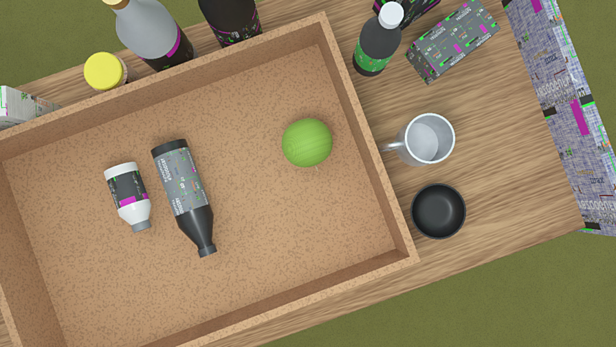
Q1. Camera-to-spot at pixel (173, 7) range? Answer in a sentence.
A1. The distance from the camera to the spot at pixel (173, 7) is 69.6 inches.

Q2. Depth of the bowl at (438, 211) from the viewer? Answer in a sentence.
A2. The range from the camera to the bowl at (438, 211) is 34.8 inches.

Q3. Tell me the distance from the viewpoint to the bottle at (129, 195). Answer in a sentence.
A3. Measured from the camera, the bottle at (129, 195) is 32.7 inches away.

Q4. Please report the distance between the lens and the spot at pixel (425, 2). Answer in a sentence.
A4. From the viewpoint of this photo, the spot at pixel (425, 2) is 31.8 inches away.

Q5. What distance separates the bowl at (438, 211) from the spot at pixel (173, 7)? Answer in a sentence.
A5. Taking depth into account, the bowl at (438, 211) and the spot at pixel (173, 7) are 50.4 inches apart.

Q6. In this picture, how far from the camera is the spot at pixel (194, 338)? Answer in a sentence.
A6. Seen from the camera, the spot at pixel (194, 338) lies at a depth of 30.2 inches.

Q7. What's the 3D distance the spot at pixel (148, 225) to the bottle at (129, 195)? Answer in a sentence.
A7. The distance from the spot at pixel (148, 225) to the bottle at (129, 195) is 2.3 inches.

